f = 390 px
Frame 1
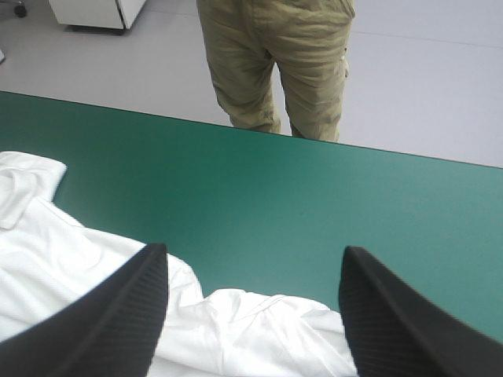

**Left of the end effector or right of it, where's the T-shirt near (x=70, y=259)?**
left

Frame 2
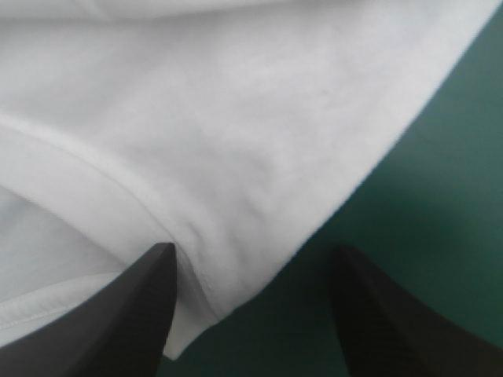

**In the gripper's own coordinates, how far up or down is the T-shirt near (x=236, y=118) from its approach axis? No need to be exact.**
up by 2 inches

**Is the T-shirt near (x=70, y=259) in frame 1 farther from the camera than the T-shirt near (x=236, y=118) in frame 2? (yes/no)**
yes

